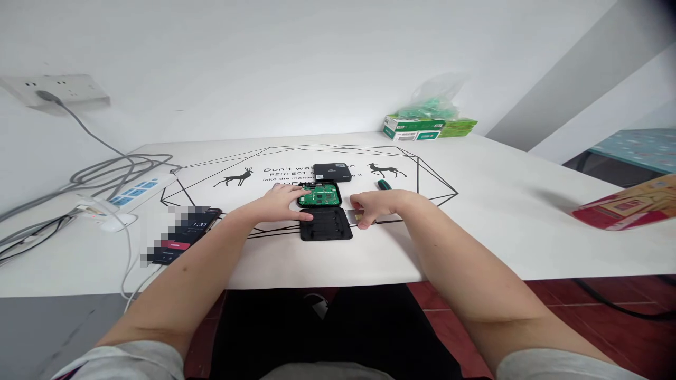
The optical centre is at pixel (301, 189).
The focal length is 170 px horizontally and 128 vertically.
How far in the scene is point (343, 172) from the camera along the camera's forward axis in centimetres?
50.0

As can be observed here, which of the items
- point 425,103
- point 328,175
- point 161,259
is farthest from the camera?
point 425,103

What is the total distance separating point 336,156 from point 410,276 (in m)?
0.49

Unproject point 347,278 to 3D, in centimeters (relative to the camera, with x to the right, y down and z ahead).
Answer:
(7.8, 19.9, 28.1)

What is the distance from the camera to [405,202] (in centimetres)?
26.5

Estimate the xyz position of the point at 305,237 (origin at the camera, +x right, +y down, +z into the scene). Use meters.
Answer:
(0.007, 0.129, 0.338)

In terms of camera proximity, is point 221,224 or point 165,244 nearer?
point 221,224

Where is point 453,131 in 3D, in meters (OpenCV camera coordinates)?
(0.648, -0.326, 0.708)

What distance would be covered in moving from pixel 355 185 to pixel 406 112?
519mm

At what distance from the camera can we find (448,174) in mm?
495

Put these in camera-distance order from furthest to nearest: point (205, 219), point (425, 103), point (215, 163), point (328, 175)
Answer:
point (425, 103)
point (215, 163)
point (328, 175)
point (205, 219)

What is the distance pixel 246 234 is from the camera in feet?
0.98

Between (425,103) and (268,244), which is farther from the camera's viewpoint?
(425,103)

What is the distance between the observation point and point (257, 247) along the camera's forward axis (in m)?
0.33

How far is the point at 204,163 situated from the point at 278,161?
0.944ft

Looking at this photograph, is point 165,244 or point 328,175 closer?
point 165,244

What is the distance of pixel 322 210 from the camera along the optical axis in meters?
0.40

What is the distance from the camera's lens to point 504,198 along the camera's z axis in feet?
1.30

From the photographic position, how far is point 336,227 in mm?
353

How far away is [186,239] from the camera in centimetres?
34.3

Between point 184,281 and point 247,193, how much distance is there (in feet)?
0.94

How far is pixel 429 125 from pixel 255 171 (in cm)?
72.6

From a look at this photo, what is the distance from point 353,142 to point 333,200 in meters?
0.45
